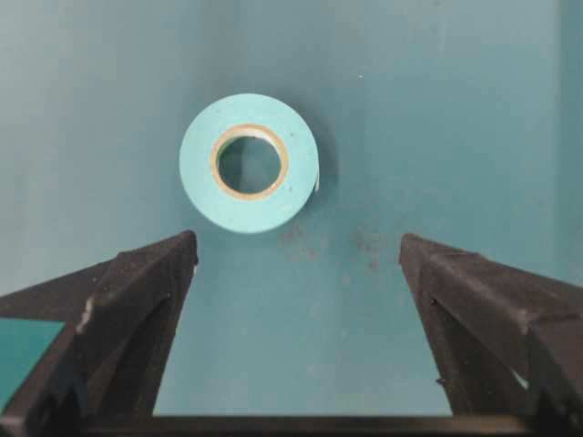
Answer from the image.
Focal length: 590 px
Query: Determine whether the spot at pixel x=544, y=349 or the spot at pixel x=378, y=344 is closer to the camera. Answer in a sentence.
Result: When the spot at pixel x=544, y=349 and the spot at pixel x=378, y=344 are compared by distance to the camera, the closer is the spot at pixel x=544, y=349.
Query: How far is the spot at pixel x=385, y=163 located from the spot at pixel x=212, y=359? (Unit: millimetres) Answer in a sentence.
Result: The spot at pixel x=212, y=359 lies at a distance from the spot at pixel x=385, y=163 of about 106 mm.
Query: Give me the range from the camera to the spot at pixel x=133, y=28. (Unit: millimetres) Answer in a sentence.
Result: The spot at pixel x=133, y=28 appears at a camera distance of 247 mm.
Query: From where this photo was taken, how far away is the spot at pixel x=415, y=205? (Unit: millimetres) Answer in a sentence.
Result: Measured from the camera, the spot at pixel x=415, y=205 is 244 mm away.
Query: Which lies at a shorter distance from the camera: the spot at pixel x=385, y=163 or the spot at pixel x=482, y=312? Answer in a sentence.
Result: Looking at the spot at pixel x=385, y=163 and the spot at pixel x=482, y=312, what sits nearer the lens is the spot at pixel x=482, y=312.
